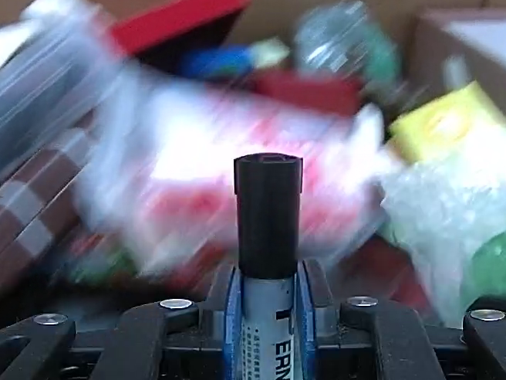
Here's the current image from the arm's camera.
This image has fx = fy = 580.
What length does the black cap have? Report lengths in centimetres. Approximately 2.9 cm.
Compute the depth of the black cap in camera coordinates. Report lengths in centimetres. It's roughly 12.5 cm from the lens.
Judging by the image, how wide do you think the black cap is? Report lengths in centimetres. Somewhere near 1.3 cm.
